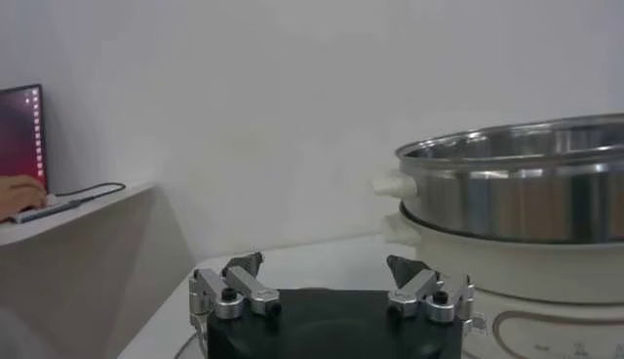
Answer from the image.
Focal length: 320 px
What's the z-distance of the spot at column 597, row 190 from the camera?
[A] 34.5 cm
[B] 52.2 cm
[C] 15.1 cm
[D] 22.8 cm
D
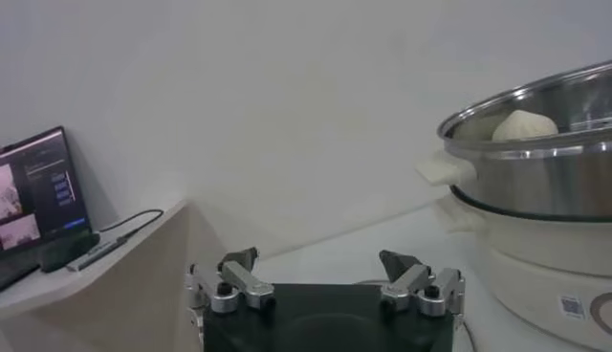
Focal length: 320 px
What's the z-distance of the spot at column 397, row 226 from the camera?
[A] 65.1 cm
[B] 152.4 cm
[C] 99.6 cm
A
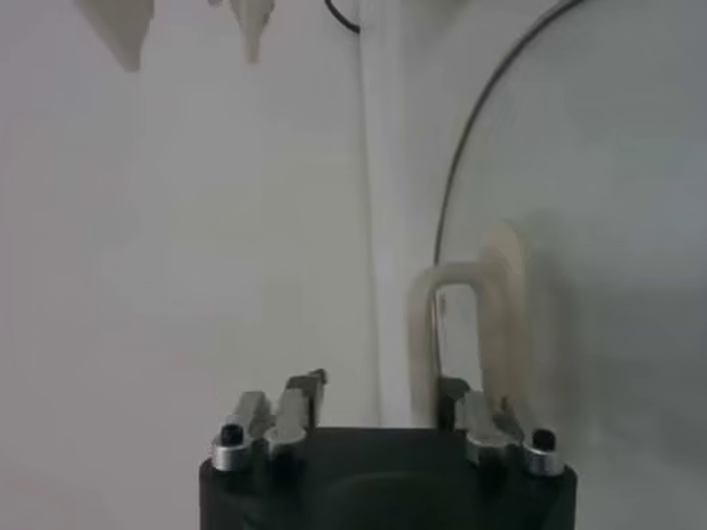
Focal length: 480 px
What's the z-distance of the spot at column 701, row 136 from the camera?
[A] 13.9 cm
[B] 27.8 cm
A
